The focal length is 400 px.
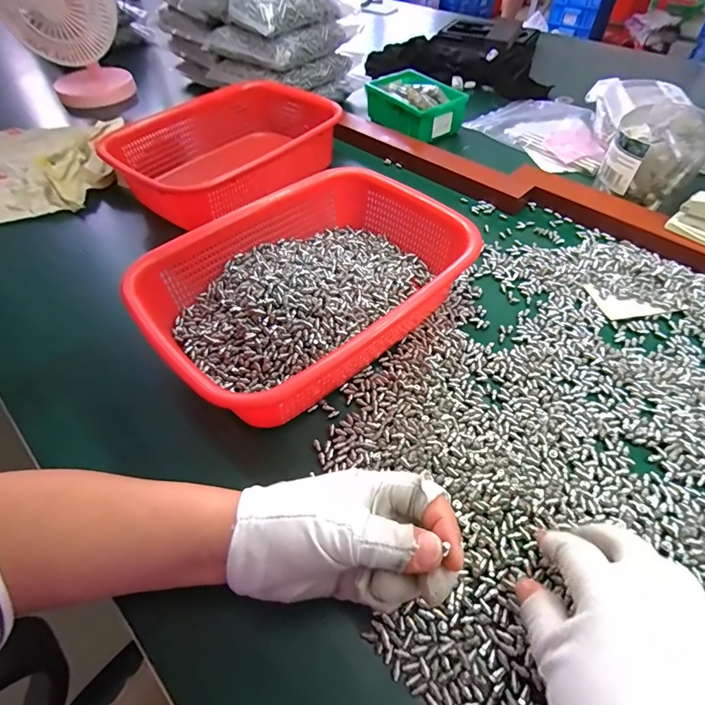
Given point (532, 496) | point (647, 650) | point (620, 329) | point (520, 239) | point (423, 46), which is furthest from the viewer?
point (423, 46)

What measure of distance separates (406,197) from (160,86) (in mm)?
1107

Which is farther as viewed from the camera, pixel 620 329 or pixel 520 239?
pixel 520 239

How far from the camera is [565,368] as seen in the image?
1.170ft

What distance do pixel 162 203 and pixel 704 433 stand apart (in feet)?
2.197

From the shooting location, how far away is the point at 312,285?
0.366 metres

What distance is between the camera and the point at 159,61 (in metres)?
1.073

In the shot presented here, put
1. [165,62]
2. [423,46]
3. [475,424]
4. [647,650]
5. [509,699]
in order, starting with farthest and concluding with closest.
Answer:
[165,62]
[423,46]
[475,424]
[509,699]
[647,650]

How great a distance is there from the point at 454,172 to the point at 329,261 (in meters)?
0.270

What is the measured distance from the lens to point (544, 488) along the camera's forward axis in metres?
0.290

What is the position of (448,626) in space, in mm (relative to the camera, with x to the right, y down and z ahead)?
(57, 163, 241)

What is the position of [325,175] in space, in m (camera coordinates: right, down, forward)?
(-0.029, -0.190, 0.435)

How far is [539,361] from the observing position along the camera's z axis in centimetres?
36.1

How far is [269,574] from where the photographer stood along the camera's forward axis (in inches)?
8.01

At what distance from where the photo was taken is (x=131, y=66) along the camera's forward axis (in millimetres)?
992

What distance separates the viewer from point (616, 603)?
18.3cm

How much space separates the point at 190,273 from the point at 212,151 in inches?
13.23

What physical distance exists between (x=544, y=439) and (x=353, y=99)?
0.718m

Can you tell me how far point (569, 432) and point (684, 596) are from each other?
140 mm

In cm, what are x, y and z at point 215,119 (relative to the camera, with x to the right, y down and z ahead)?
(-20.5, -34.9, 60.5)

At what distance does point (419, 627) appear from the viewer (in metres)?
0.242

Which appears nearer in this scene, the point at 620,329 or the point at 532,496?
the point at 532,496

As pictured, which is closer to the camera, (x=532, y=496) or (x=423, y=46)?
(x=532, y=496)
